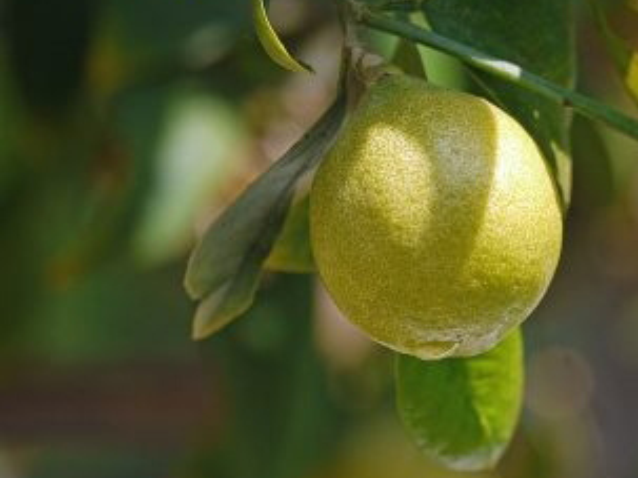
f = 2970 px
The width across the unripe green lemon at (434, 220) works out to 55 mm.
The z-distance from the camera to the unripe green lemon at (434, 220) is 646 mm.
